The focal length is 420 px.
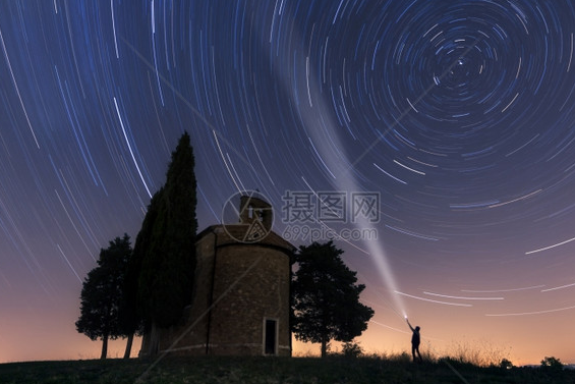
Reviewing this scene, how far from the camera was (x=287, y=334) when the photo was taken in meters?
24.2

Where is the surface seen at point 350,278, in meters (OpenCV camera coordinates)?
(4.60, 6.48, 30.32)

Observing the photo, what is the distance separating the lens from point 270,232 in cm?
2565

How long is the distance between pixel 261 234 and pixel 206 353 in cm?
724

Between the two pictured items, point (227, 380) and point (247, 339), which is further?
point (247, 339)

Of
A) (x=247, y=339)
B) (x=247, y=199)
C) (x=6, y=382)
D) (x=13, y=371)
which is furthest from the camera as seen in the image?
(x=247, y=199)

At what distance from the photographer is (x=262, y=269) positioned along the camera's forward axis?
24042 mm

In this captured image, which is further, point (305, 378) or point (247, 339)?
point (247, 339)

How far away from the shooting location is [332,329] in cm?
2936

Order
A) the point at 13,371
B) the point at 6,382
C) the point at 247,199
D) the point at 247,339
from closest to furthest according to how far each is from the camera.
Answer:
the point at 6,382 < the point at 13,371 < the point at 247,339 < the point at 247,199

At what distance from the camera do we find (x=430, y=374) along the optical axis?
16.4 m

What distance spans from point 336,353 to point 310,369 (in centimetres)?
992

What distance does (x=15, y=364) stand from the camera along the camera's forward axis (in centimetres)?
1965

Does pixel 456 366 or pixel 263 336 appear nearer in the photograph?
pixel 456 366

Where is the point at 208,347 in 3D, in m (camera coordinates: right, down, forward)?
(-4.21, 8.45, 22.29)

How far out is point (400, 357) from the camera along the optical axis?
2172 centimetres

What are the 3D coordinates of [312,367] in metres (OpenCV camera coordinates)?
(1.06, 7.33, 17.05)

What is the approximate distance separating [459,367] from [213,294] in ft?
42.8

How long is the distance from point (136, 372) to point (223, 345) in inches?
280

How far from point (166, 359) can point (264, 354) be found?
200 inches

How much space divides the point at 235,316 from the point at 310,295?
841cm

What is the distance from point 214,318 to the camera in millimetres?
22835

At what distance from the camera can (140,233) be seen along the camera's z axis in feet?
91.0
